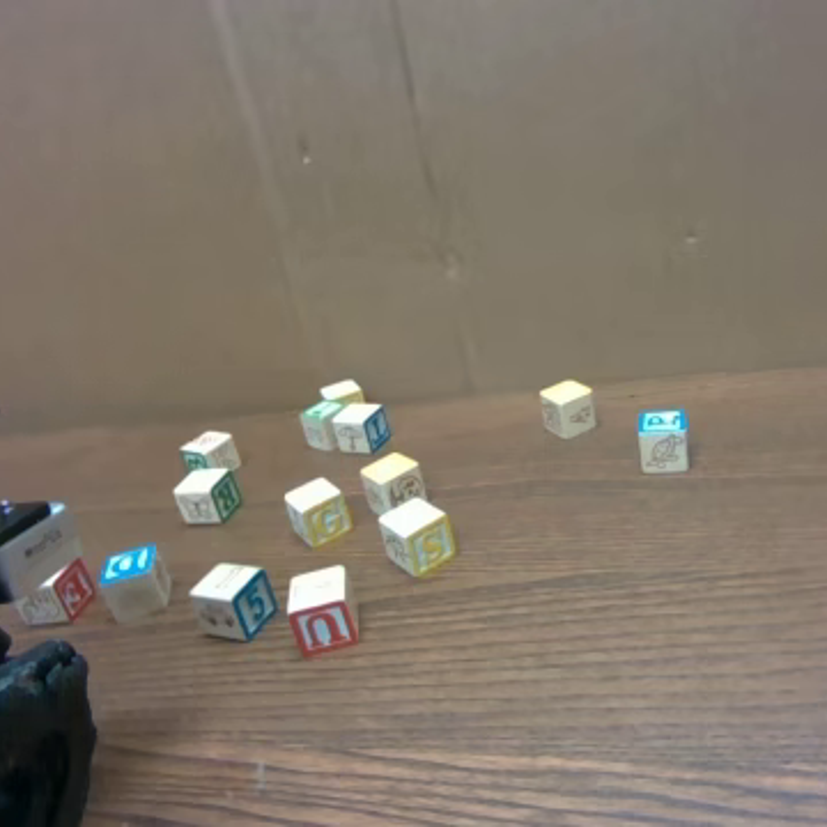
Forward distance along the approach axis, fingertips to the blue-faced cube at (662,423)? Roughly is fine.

Estimated 36 cm.

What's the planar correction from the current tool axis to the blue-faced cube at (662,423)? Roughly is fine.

Aligning the claw with the blue-faced cube at (662,423) in the end effector's frame takes 11 cm to the right and 14 cm down.

